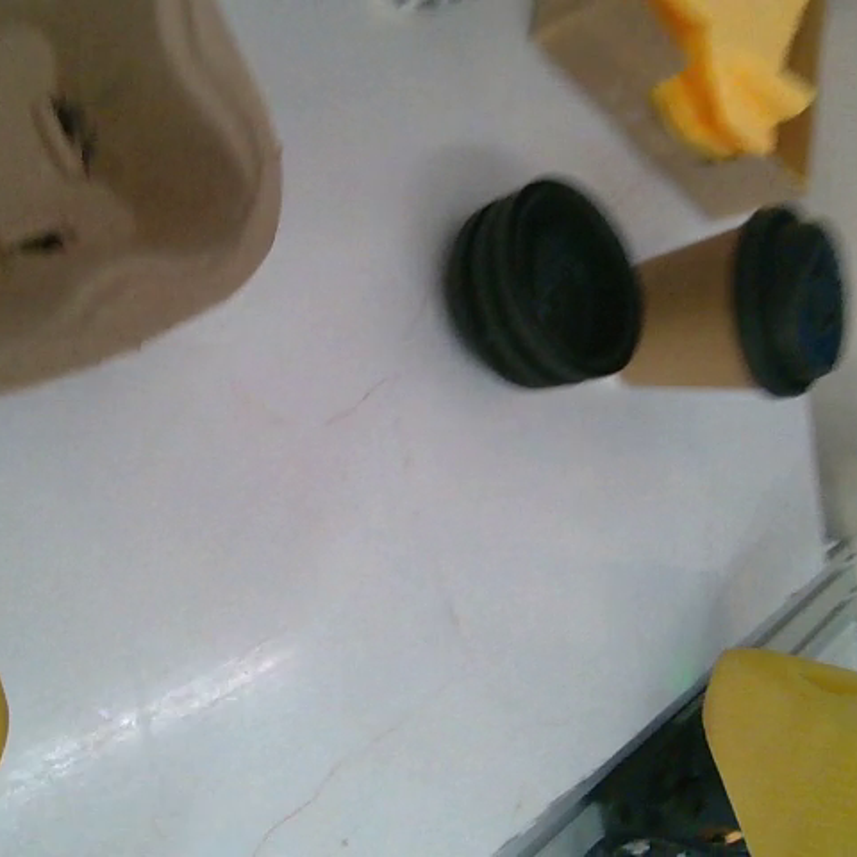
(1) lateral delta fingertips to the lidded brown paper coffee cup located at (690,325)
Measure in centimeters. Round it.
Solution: 16 right
